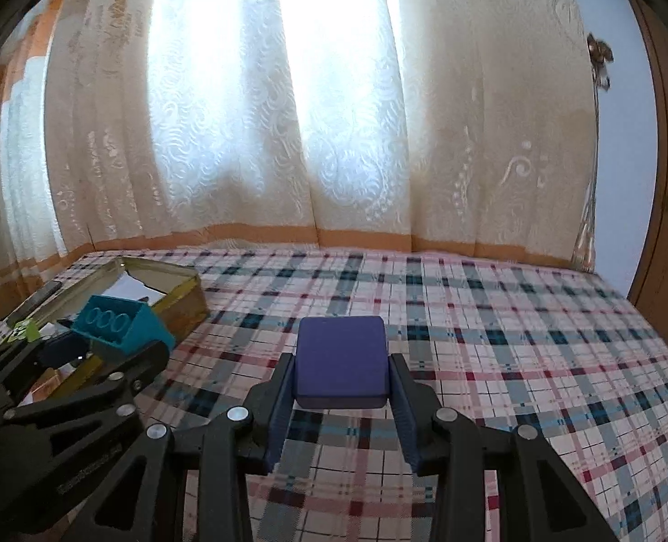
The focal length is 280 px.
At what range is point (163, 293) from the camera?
31.7cm

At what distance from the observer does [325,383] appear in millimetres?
103

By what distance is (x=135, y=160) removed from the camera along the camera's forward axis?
39.0cm

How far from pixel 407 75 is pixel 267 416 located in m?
0.403

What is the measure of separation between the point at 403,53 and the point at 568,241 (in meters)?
0.399

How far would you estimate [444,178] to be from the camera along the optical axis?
1.181ft

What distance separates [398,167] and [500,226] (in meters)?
0.181

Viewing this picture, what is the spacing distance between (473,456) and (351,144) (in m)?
0.371

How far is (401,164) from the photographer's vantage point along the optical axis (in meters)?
0.355

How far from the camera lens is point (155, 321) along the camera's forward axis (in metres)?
0.133

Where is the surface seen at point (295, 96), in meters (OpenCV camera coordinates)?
(-0.054, -0.248, 0.336)

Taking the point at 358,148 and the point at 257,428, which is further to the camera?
the point at 358,148

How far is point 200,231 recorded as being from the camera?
468mm

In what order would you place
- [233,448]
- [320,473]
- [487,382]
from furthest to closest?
[487,382]
[320,473]
[233,448]

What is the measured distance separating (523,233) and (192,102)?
58.0 centimetres

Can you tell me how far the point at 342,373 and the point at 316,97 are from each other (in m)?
0.360

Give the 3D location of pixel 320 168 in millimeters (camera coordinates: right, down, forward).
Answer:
(-19, -149, 385)

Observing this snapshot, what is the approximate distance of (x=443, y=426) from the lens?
67 millimetres

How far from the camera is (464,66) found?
0.269 meters

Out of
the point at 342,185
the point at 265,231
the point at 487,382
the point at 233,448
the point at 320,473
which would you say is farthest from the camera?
the point at 265,231

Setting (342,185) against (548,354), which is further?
(342,185)

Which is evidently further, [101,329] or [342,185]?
[342,185]

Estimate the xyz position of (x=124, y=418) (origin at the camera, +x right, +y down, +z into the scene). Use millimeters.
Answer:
(-76, 51, 68)
